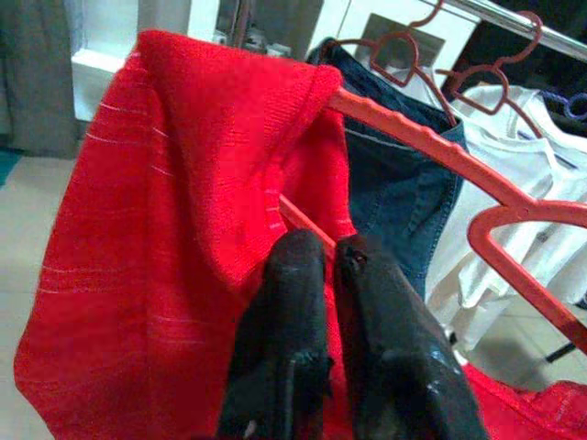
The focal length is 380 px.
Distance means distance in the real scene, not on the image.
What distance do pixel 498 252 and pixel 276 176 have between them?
0.286 ft

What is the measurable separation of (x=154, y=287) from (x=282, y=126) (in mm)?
73

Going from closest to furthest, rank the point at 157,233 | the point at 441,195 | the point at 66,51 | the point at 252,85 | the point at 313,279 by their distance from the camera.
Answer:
1. the point at 313,279
2. the point at 252,85
3. the point at 157,233
4. the point at 441,195
5. the point at 66,51

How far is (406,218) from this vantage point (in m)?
0.576

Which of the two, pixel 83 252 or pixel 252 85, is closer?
pixel 252 85

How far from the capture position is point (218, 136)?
0.097 meters

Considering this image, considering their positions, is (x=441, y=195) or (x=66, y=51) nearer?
(x=441, y=195)

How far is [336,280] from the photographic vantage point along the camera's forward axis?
0.305ft

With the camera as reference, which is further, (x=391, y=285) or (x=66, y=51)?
(x=66, y=51)

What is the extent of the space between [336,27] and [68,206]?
0.910 m

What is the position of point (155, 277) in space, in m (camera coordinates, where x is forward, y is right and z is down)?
(0.129, -0.049, 0.020)

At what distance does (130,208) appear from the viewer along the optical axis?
0.426ft

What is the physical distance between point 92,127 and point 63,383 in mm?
121

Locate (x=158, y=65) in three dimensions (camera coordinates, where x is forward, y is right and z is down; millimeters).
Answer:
(106, -40, -44)

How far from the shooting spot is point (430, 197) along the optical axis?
0.548 m

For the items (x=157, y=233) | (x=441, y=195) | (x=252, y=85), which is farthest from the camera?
(x=441, y=195)

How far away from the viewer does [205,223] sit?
10.0 centimetres

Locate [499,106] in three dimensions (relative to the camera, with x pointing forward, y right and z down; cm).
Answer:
(58.0, 31.7, -17.8)

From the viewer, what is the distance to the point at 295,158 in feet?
0.412

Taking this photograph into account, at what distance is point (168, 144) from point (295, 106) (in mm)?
43

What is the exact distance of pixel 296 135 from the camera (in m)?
0.108

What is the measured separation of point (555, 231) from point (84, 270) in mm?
811

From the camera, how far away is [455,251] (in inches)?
26.49
